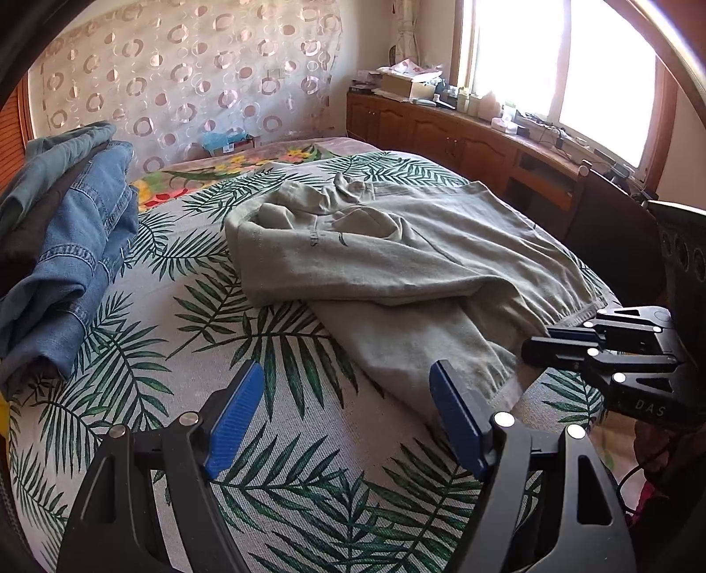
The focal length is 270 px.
Input: Is the surface at (411, 310) at less than 7.6 centimeters from the camera? (Y/N)
Output: N.
Input: Is the surface at (225, 158) at less than 300 centimeters from the camera? (Y/N)
Output: Y.
Input: Is the surface at (310, 444) at less than 7.2 centimeters from the camera? (Y/N)
Output: N.
